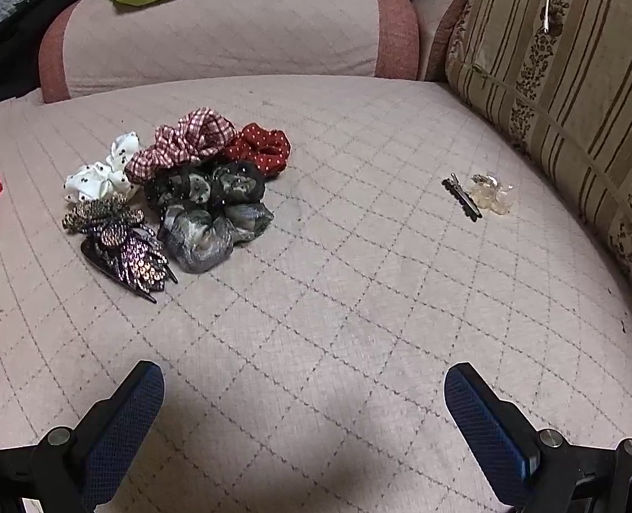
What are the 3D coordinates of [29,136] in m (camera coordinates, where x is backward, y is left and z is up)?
(-0.368, 0.450, 0.196)

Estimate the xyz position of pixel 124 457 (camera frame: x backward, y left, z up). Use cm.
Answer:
(-6.8, 5.1, -5.4)

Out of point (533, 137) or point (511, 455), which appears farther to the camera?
point (533, 137)

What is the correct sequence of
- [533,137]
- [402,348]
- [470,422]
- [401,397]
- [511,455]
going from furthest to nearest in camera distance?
1. [533,137]
2. [402,348]
3. [401,397]
4. [470,422]
5. [511,455]

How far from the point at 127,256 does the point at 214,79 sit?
42.9 cm

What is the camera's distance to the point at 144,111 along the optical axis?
0.41 meters

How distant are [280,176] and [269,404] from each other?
0.21 metres

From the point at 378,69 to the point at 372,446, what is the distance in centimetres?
64.6

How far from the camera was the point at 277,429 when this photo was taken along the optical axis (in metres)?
0.16

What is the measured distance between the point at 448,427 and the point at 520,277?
14.7cm

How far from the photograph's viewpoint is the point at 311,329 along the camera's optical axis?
208 mm

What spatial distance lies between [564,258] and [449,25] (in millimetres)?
543

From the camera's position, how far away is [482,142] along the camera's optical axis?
0.43m

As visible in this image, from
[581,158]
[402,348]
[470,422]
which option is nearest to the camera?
[470,422]

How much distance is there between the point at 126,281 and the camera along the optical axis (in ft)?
0.66

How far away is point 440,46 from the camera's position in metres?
0.57

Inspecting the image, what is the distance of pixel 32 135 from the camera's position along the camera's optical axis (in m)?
0.37

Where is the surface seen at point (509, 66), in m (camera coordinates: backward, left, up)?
(-0.411, -0.309, 0.303)

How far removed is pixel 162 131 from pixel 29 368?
0.641ft

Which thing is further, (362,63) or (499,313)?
(362,63)

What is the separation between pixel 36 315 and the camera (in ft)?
0.61

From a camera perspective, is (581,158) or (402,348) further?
(581,158)

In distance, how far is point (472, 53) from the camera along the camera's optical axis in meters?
0.49
